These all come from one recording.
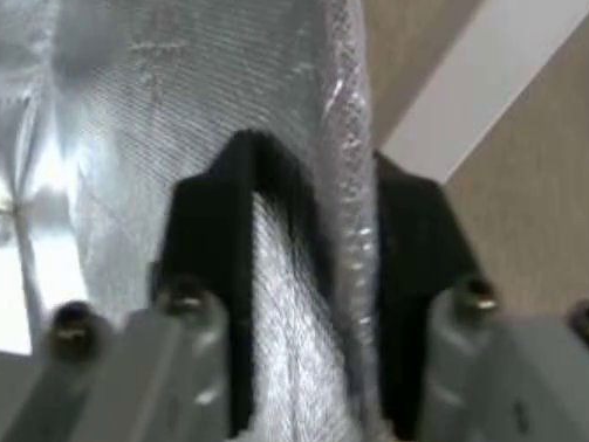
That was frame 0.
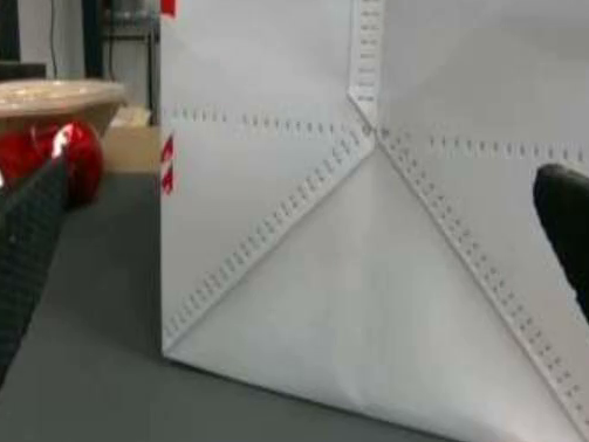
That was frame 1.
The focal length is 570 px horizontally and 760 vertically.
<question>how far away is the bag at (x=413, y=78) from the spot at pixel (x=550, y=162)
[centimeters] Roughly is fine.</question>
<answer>5 cm.</answer>
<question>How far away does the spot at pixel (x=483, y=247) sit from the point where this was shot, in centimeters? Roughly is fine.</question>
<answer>23 cm.</answer>
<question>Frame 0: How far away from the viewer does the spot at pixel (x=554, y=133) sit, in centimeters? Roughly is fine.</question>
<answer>72 cm.</answer>
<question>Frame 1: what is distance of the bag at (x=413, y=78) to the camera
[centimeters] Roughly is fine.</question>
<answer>23 cm.</answer>
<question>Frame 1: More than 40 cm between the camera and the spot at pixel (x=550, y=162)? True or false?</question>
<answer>False.</answer>
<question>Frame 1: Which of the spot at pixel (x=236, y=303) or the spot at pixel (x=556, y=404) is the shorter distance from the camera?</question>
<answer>The spot at pixel (x=556, y=404).</answer>
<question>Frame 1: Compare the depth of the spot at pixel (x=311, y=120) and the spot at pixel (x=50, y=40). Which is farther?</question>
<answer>The spot at pixel (x=50, y=40).</answer>
